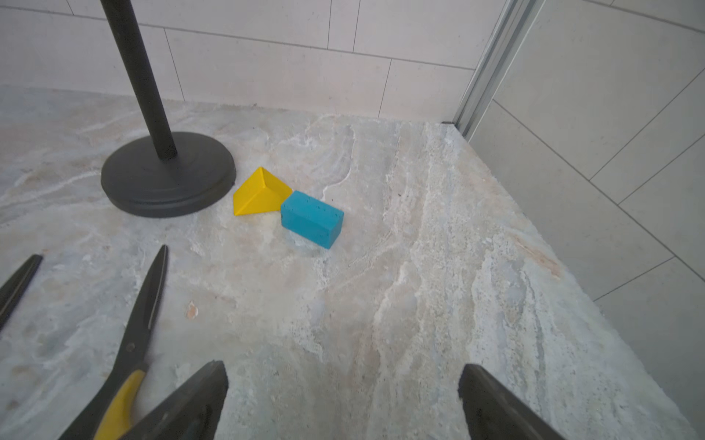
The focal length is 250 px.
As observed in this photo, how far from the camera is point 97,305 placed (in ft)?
0.549

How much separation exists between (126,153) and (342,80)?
11.65 inches

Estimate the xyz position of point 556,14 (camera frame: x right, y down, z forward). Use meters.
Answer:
(0.269, -0.253, 0.312)

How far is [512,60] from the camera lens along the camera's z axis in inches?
14.61

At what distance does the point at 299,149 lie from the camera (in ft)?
1.046

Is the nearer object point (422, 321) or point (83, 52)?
point (422, 321)

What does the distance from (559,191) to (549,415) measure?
25.4 centimetres

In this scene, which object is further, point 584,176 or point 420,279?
point 584,176

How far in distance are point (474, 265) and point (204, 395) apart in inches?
8.96

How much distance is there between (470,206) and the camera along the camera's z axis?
0.950ft

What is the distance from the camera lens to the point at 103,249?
19.4 cm

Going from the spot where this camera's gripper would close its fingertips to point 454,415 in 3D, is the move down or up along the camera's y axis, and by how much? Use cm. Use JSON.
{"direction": "down", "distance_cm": 5.7}

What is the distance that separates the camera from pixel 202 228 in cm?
21.9

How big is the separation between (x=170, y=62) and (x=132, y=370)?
37.5 centimetres

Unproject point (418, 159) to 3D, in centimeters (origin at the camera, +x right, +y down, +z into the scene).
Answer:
(10.2, -8.9, 33.9)

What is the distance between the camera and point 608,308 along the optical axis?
0.256m

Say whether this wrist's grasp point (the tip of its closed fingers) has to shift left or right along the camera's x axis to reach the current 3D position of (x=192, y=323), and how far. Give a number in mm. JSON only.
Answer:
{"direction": "left", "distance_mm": 103}

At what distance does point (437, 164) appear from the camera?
1.110 ft

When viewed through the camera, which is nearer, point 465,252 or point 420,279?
point 420,279

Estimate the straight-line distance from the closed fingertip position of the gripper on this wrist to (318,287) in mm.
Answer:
104

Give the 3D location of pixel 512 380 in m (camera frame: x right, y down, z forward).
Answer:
(0.117, 0.097, 0.170)

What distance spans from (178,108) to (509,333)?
45.4cm

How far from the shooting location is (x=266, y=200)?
232mm

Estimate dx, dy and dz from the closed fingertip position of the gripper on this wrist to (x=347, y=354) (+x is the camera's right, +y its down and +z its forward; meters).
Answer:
(0.002, 0.029, 0.073)

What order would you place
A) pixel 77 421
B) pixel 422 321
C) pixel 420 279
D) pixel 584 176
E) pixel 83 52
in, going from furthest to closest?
1. pixel 83 52
2. pixel 584 176
3. pixel 420 279
4. pixel 422 321
5. pixel 77 421

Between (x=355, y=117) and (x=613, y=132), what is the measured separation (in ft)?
1.000

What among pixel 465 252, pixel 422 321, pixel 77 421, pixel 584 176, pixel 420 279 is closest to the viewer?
pixel 77 421
